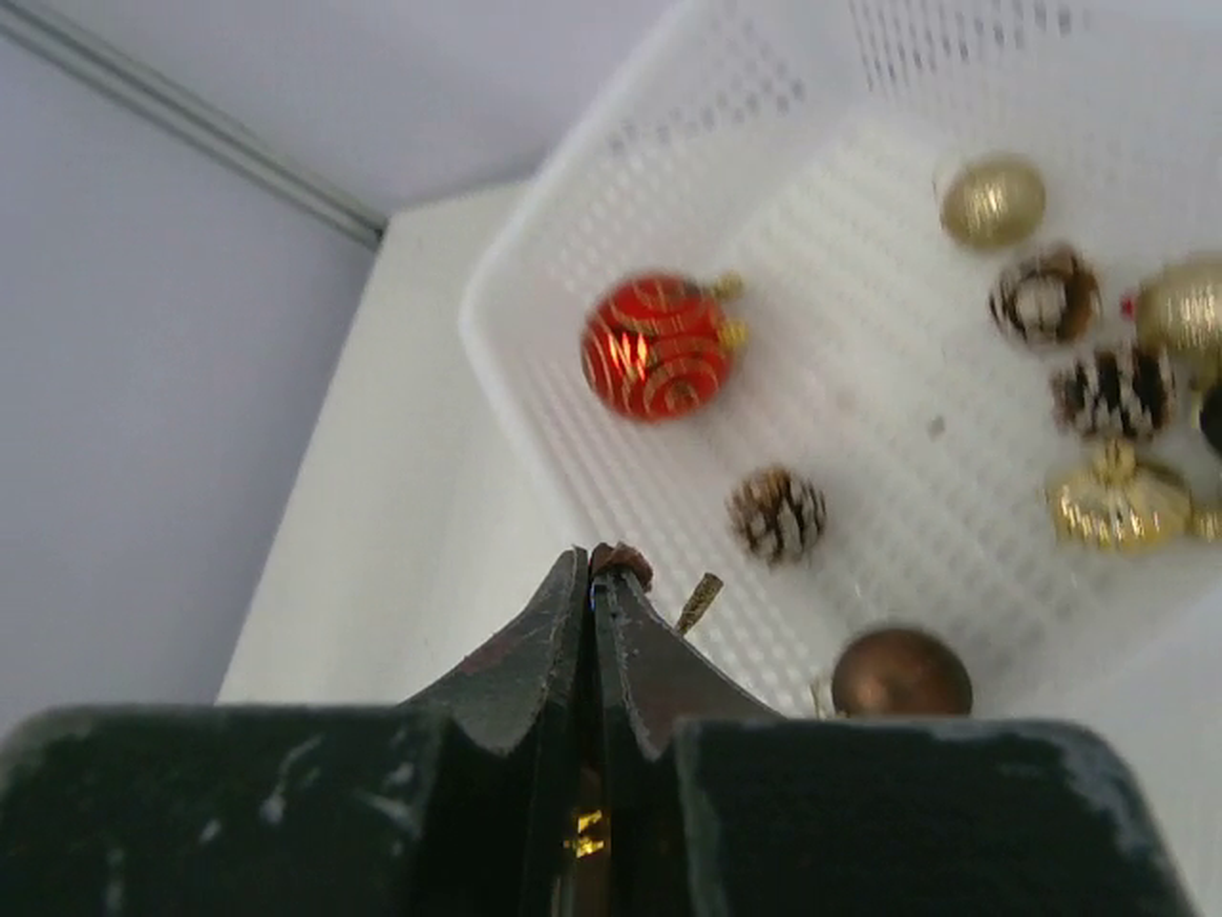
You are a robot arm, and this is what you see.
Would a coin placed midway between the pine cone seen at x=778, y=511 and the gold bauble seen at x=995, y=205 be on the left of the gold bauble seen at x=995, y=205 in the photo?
Yes
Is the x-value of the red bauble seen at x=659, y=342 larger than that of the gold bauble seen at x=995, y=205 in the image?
No
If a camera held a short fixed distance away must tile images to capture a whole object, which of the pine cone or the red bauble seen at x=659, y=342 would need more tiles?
The red bauble
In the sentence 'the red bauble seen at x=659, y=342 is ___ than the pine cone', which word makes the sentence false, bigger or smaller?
Smaller
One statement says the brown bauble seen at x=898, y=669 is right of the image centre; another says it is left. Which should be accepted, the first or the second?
The first
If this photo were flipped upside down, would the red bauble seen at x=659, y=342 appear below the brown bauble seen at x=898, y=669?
Yes
